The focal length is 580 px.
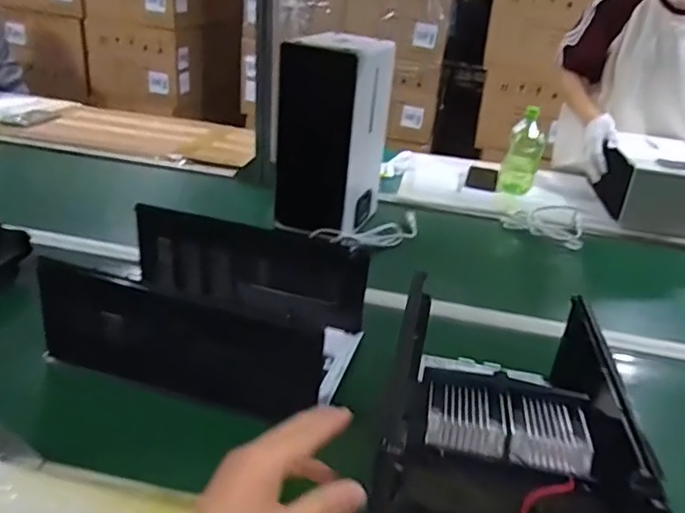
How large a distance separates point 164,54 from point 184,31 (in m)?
0.142

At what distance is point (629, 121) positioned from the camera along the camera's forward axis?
140.2 centimetres

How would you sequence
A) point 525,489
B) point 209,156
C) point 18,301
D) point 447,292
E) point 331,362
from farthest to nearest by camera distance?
point 209,156, point 447,292, point 18,301, point 331,362, point 525,489

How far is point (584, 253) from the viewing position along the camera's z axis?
1351mm

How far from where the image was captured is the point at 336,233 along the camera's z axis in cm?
103.4

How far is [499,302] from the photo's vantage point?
1437mm

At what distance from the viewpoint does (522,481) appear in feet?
1.528

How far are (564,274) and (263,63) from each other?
33.36 inches

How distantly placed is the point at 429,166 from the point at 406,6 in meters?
1.259

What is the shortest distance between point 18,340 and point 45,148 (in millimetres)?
904

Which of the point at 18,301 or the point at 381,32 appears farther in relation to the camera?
the point at 381,32

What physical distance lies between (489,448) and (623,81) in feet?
3.936

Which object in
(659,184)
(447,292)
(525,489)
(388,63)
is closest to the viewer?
(525,489)

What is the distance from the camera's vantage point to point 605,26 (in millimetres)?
1350

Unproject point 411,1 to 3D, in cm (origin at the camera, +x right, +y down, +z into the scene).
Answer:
(28.6, -105.7, 239.5)

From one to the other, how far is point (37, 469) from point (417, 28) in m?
2.320

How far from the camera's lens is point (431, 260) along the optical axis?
1.253 metres

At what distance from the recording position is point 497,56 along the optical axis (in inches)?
95.24

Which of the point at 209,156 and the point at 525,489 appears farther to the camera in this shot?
the point at 209,156

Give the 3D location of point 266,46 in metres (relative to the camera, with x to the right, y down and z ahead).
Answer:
(-0.150, -0.421, 1.168)

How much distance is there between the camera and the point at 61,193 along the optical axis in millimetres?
1589

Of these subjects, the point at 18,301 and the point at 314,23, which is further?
the point at 314,23

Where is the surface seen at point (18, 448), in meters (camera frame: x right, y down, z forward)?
(-0.313, 0.186, 0.573)
